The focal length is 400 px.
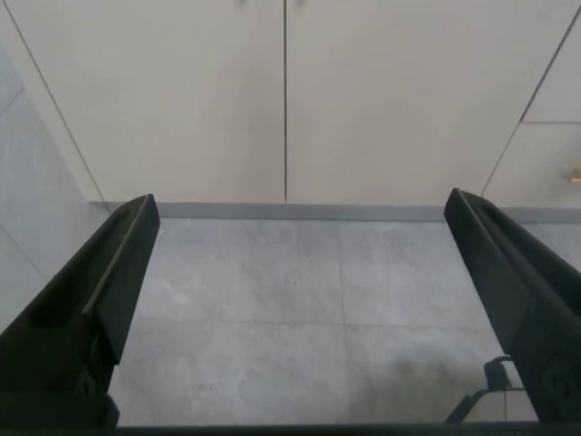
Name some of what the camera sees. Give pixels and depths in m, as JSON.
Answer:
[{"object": "cabinet doors", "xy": [397, 84], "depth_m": 0.670}, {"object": "floor", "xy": [288, 321], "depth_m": 0.841}]

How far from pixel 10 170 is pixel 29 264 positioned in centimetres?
17.4

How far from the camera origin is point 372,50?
2.047ft

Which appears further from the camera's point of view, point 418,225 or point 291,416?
point 418,225

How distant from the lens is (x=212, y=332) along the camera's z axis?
2.688 ft

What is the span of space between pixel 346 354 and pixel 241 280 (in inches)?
11.21

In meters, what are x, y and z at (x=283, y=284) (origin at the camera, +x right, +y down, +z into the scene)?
(-0.015, 0.151, 0.901)

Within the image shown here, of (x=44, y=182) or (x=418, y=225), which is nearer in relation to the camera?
(x=44, y=182)

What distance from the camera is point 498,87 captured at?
26.55 inches

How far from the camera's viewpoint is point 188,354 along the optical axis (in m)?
0.787

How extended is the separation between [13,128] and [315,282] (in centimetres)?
65.7

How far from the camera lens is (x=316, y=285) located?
0.900 m

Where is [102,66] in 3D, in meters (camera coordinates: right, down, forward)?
(-0.313, -0.253, 0.641)

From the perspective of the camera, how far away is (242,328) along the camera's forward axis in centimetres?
82.8

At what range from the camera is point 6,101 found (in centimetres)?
61.8

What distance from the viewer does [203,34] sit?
603 millimetres

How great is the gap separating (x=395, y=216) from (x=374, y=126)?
0.341m
